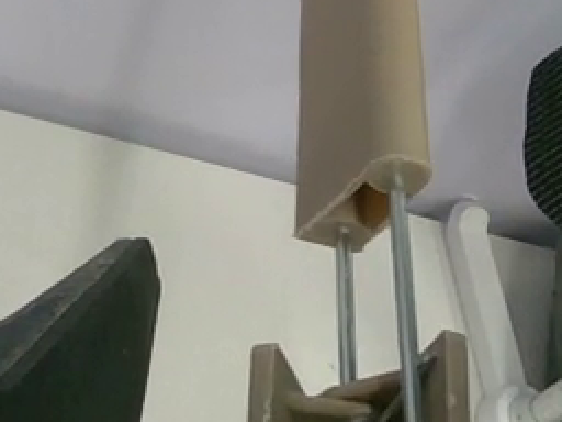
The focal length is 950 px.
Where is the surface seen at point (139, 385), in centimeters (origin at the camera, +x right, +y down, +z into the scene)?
(-2.0, 2.5, 14.0)

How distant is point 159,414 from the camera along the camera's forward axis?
1.999ft

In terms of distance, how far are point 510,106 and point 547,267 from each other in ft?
0.626

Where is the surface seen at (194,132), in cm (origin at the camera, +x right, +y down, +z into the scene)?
(-6.3, -5.9, 71.1)

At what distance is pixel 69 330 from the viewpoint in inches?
4.18

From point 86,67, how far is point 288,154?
0.563ft

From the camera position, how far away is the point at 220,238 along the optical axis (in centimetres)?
69.2

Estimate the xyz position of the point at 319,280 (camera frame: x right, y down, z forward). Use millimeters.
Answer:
(30, 50, 711)

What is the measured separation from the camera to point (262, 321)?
0.673m

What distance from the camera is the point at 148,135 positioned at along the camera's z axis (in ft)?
2.328

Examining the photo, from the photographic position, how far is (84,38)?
0.624 meters

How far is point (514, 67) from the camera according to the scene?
0.655 m

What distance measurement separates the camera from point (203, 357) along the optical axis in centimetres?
64.0

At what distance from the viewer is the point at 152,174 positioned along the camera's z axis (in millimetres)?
696
